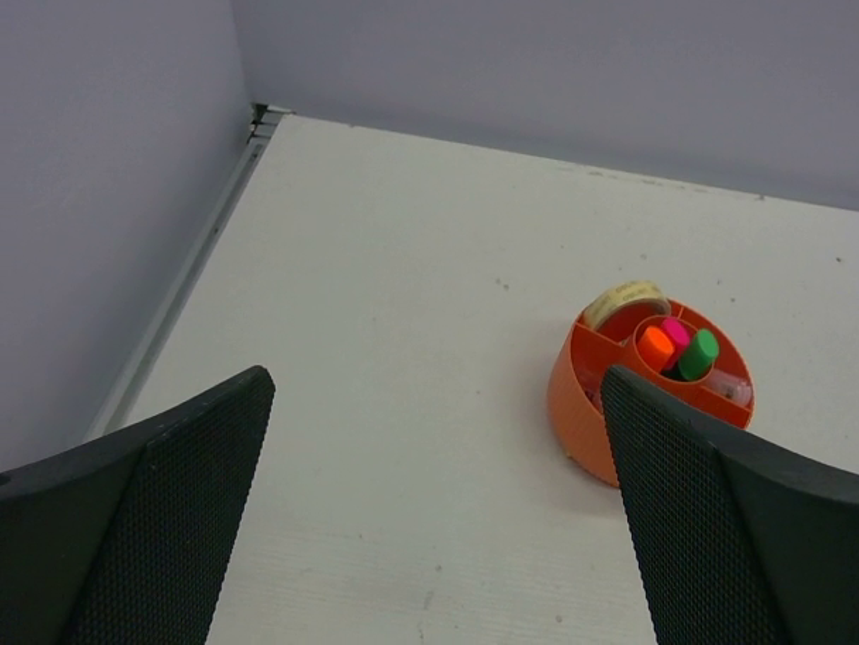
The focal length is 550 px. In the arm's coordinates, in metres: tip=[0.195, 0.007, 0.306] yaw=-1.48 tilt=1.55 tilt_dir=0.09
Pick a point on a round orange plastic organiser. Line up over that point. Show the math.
Round orange plastic organiser: at (588, 354)
Going straight down, the gripper lands at: (394, 629)
Gap right in the image ≈ 0.140 m
Gap up in the image ≈ 0.184 m
Image right, in the arm's axes = (cos(yaw), sin(yaw)) = (cos(-1.48), sin(-1.48)) = (0.091, -0.996)
Image up, in the arm's axes = (-sin(yaw), cos(yaw)) = (0.996, 0.091)
Move = gap right × image right + gap up × image up = 0.140 × (0.091, -0.996) + 0.184 × (0.996, 0.091) = (0.196, -0.123) m
Target = tip + move = (0.195, 0.007) + (0.196, -0.123) = (0.391, -0.116) m
Distance to move = √(0.196² + (-0.123)²) = 0.231 m
Lined up before the move (within 0.02 m)? 0.231 ≥ 0.02, so no
